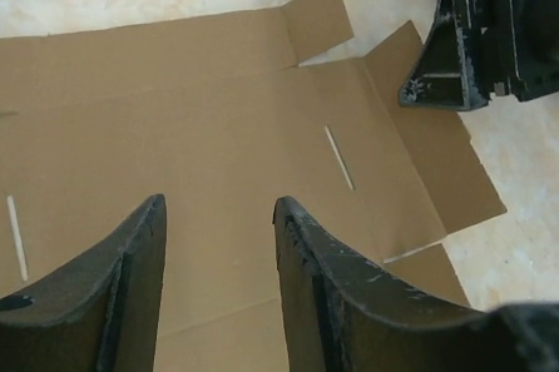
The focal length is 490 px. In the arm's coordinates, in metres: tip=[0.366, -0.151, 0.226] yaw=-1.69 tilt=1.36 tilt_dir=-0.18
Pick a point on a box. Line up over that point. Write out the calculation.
Box: at (196, 110)
Spot straight below the gripper: (154, 312)
Error right in the picture: about 0.022 m
Error up in the picture: about 0.155 m
Picture right, in the arm's axes = (cos(yaw), sin(yaw)) = (cos(-1.69), sin(-1.69)) = (-0.119, -0.993)
Picture up, in the arm's axes = (-sin(yaw), cos(yaw)) = (0.993, -0.119)
Move = error right * picture right + error up * picture up = 0.022 * (-0.119, -0.993) + 0.155 * (0.993, -0.119) = (0.151, -0.040) m
Goal = tip + move = (0.366, -0.151) + (0.151, -0.040) = (0.517, -0.191) m
Distance to move = sqrt(0.151^2 + (-0.040)^2) = 0.156 m
Already lined up (within 0.02 m)? 0.156 >= 0.02, so no
